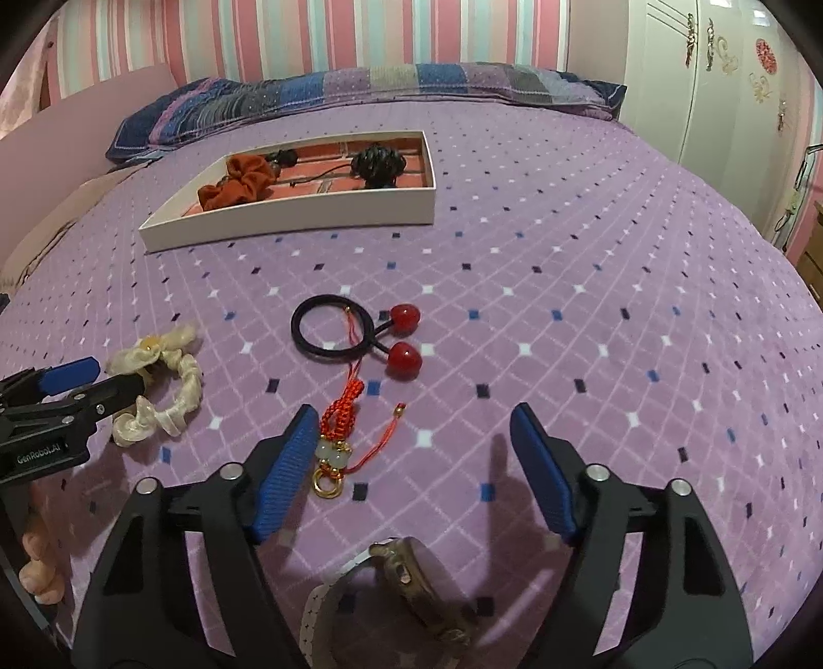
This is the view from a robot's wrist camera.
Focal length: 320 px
If the camera may only move in a straight line, which of the watch or the red bead located at (404, 363) is the shorter trip to bump? Answer: the watch
Is it correct to say that the red bead located at (404, 363) sits nearer to the camera than the watch? Answer: no
